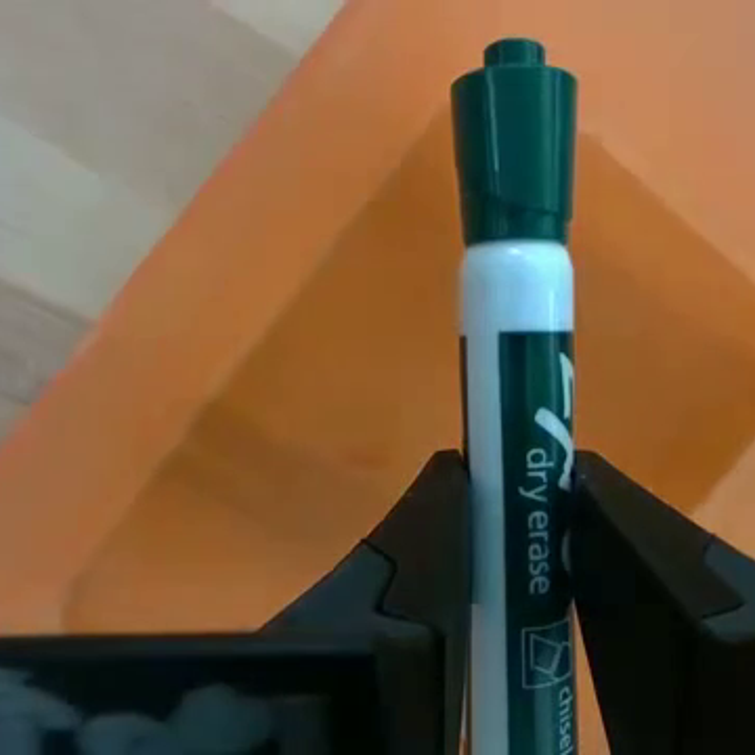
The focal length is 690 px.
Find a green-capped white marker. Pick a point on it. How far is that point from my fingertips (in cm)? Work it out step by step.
Where the fingertips would meet: at (529, 493), depth ≈ 10.9 cm
Green-capped white marker: at (516, 95), depth ≈ 9.0 cm
Forward = object depth − fingertip depth = 9.0 − 10.9 = -1.9 cm
Right of the fingertips ≈ -0.3 cm
Down from the fingertips ≈ -5.6 cm
Straight-line distance = √(forward² + right² + down²) = √((-1.9)² + (-0.3)² + (-5.6)²) = 5.9 cm
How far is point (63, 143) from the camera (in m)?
0.14
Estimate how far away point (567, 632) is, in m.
0.10
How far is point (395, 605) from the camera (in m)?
0.06
